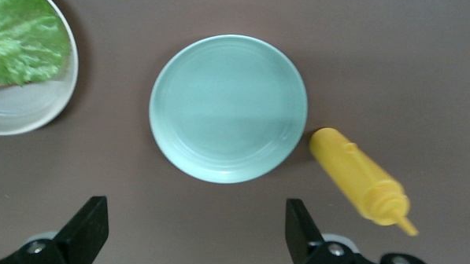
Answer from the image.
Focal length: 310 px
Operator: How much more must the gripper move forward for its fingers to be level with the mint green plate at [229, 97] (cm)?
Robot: 24 cm.
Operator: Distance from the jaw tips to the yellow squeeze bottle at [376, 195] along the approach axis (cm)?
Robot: 12 cm.
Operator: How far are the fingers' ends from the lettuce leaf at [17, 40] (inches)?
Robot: 12 in.
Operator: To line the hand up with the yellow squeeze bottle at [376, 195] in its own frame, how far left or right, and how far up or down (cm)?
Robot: Right: 16 cm, then down: 5 cm.
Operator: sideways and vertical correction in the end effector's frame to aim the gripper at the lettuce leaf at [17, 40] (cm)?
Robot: Left: 21 cm, then up: 10 cm.
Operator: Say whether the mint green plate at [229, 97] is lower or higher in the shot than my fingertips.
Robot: Higher.
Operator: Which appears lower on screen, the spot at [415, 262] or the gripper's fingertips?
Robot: The spot at [415, 262].
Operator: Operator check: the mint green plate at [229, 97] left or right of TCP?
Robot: Right.
